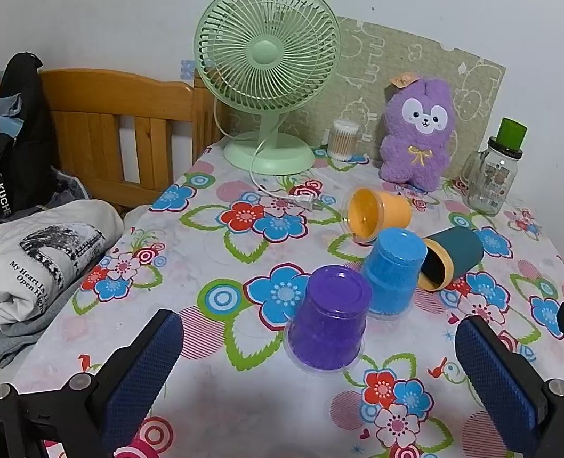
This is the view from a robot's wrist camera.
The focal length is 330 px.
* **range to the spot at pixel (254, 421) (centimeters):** 23.0
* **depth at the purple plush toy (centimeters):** 54.5
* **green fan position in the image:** (266, 71)
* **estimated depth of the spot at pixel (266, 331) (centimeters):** 30.7
